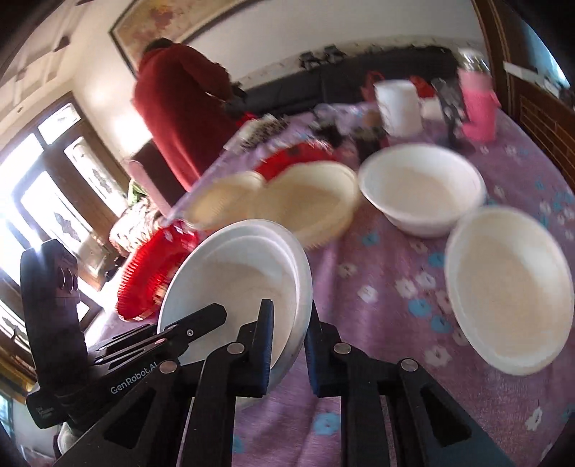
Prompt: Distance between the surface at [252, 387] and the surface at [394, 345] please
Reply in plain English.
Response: The straight-line distance between the surface at [252, 387] and the surface at [394, 345] is 0.150 m.

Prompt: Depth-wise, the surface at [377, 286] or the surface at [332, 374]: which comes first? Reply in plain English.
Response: Comparing the surface at [377, 286] and the surface at [332, 374], the smaller distance from the camera belongs to the surface at [332, 374].

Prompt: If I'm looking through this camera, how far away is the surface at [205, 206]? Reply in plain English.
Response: Along the camera's viewing axis, the surface at [205, 206] is 0.384 m out.

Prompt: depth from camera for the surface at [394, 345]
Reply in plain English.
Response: Relative to the camera, the surface at [394, 345] sits at a depth of 0.162 m.

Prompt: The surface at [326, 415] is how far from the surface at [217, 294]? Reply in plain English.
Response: The vector from the surface at [217, 294] to the surface at [326, 415] has a length of 0.142 m.

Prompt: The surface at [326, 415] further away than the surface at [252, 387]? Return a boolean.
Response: True

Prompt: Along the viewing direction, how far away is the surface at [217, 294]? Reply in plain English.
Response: The distance from the camera to the surface at [217, 294] is 0.179 m.

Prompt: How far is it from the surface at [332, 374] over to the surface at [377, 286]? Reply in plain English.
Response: The distance separating the surface at [332, 374] and the surface at [377, 286] is roughly 0.157 m.

